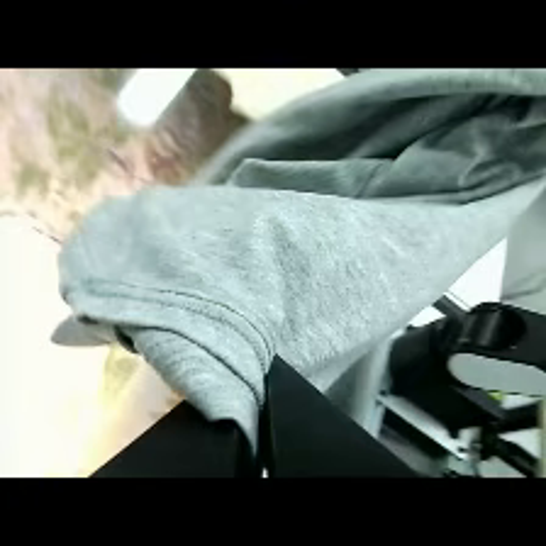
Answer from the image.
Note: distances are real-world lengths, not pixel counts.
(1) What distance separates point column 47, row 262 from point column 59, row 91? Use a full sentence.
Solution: A straight line from point column 47, row 262 to point column 59, row 91 would be 22 cm long.
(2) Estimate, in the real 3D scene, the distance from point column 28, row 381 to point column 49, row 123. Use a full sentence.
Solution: The distance from point column 28, row 381 to point column 49, row 123 is 30 cm.
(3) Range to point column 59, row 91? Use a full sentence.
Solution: Point column 59, row 91 has a depth from the camera of 69 cm.
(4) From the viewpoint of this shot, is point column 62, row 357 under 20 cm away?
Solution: no
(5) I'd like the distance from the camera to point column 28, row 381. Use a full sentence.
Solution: The distance from the camera to point column 28, row 381 is 54 cm.
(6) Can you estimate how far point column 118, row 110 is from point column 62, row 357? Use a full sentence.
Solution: Point column 118, row 110 lies at a distance from point column 62, row 357 of about 32 cm.
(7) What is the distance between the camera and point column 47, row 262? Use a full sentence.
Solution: From the viewpoint of this photo, point column 47, row 262 is 60 cm away.
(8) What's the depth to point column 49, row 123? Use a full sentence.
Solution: From the viewpoint of this photo, point column 49, row 123 is 66 cm away.
